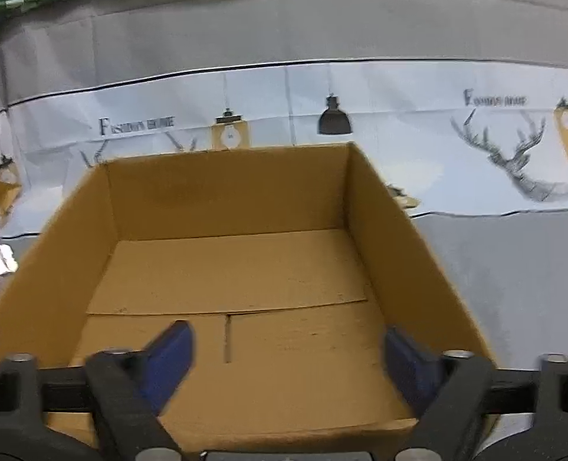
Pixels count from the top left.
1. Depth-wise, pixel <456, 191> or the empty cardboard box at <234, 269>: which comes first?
The empty cardboard box at <234, 269>
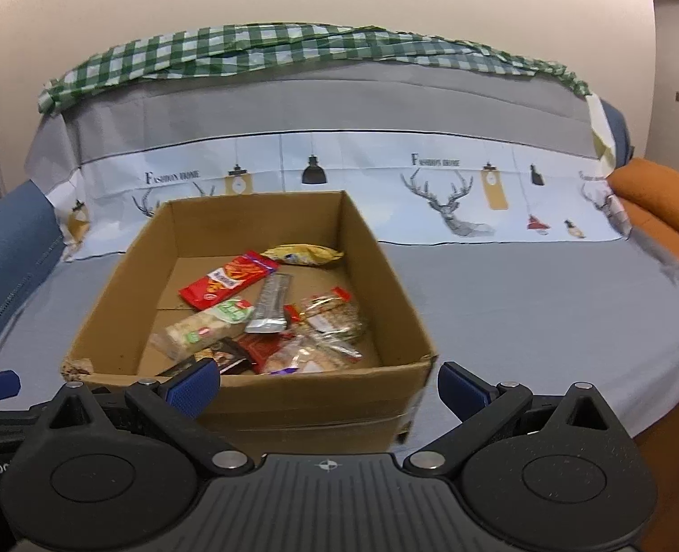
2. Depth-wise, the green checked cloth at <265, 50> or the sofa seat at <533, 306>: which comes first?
The sofa seat
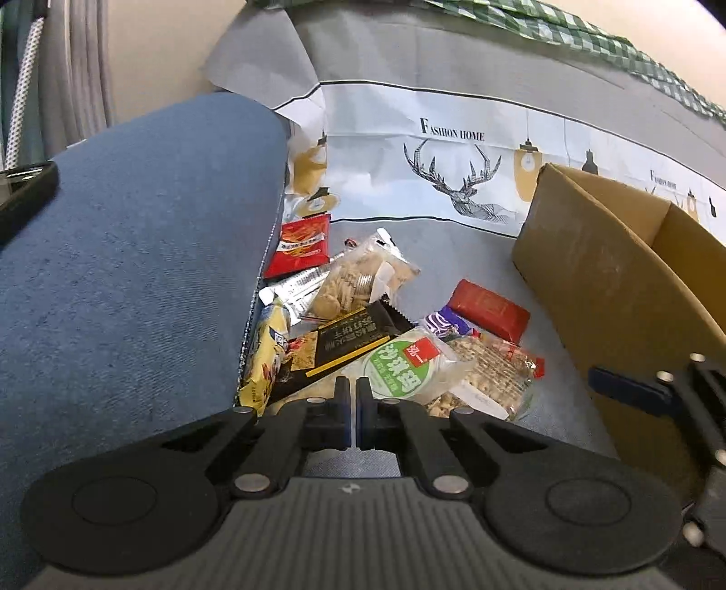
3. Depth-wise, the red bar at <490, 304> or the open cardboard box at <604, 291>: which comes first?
The open cardboard box
